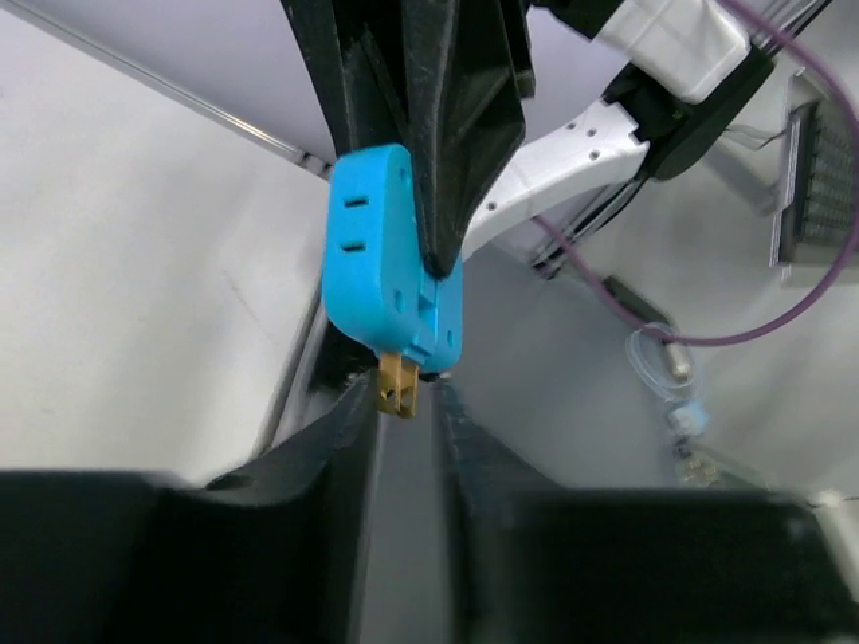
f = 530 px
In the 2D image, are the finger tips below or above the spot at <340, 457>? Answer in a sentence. The finger tips appear above the spot at <340, 457> in the 2D image.
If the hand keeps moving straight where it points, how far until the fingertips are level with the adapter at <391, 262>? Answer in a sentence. Ignoring sideways offset, the adapter at <391, 262> is ahead of the fingertips along the gripper's axis by 1.6 cm.
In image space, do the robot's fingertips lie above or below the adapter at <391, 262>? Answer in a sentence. In the 2D image, the robot's fingertips are below the adapter at <391, 262>.
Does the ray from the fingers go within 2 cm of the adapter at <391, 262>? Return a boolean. false
